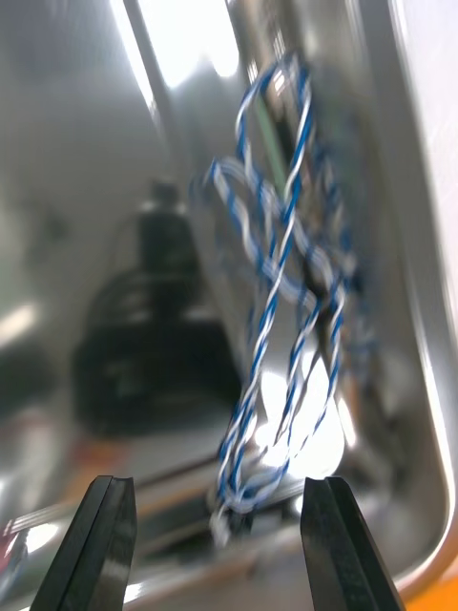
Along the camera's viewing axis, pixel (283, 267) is 5in out.
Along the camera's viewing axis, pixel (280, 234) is 5in out.
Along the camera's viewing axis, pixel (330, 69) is 4in out.
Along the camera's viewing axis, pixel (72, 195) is 4in out.
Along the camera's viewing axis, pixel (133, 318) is 5in out.
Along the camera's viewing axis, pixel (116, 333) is 5in out.
